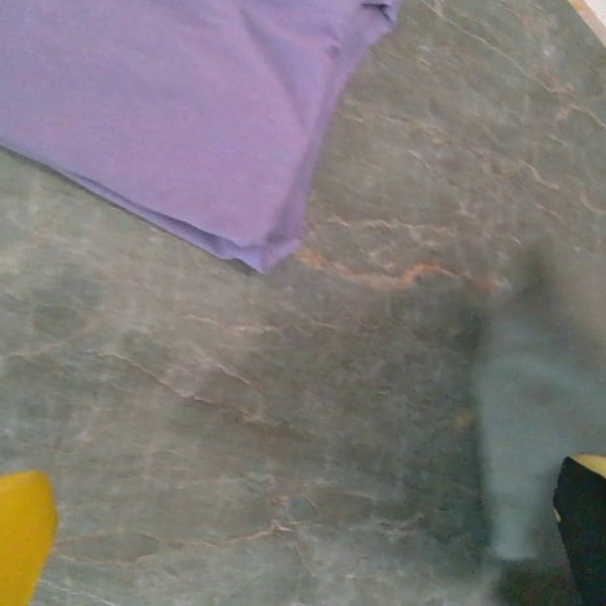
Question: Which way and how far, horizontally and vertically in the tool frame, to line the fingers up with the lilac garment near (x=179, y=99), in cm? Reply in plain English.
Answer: Move 6 cm to the left and 5 cm up.

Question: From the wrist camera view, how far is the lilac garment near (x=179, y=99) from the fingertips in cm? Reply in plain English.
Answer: Around 22 cm to the lilac garment.

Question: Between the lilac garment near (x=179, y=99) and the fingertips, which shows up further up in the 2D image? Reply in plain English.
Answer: In the 2D image, the lilac garment near (x=179, y=99) appears further up.

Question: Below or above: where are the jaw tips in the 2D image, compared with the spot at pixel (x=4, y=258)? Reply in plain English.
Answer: In the 2D image, the jaw tips are below the spot at pixel (x=4, y=258).

